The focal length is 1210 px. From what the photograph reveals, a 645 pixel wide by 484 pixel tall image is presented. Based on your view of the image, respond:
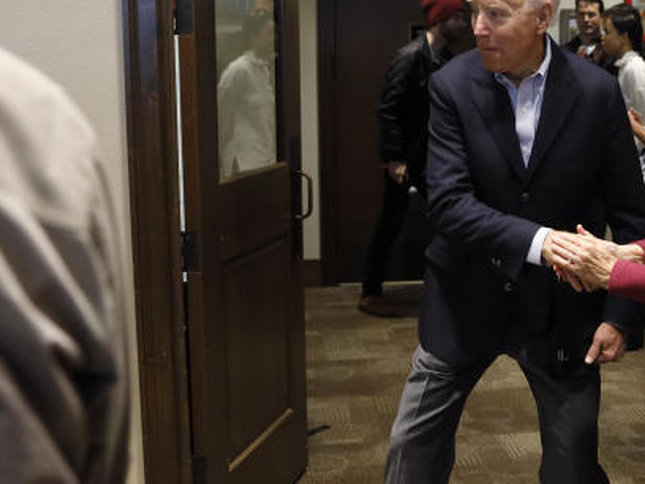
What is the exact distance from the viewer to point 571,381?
270 cm

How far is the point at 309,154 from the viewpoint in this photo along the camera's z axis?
717 centimetres

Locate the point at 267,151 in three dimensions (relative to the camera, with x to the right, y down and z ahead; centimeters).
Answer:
(-16, -28, 372)

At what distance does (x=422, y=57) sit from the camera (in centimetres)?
584

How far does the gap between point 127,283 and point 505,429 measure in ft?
6.26

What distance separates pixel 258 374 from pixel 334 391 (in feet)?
4.72

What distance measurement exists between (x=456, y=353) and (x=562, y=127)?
21.9 inches

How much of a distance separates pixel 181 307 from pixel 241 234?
15.7 inches

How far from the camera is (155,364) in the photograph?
3083 mm

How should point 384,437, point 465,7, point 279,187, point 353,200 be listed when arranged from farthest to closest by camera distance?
point 353,200
point 465,7
point 384,437
point 279,187

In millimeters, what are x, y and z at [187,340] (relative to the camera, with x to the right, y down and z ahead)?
(-346, 256, 3220)

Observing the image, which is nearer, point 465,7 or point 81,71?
point 81,71

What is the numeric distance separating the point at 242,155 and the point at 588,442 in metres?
1.36

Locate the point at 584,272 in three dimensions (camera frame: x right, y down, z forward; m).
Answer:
(0.54, 0.06, 2.45)

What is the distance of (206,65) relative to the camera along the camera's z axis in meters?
3.22

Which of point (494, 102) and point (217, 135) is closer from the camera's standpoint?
point (494, 102)

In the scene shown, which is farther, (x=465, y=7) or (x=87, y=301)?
(x=465, y=7)

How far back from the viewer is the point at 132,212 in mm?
2996

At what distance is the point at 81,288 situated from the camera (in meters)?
0.95

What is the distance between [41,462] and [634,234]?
2001 mm

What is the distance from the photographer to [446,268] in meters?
2.71

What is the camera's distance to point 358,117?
7.21m

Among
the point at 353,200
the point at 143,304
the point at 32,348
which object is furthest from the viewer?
the point at 353,200
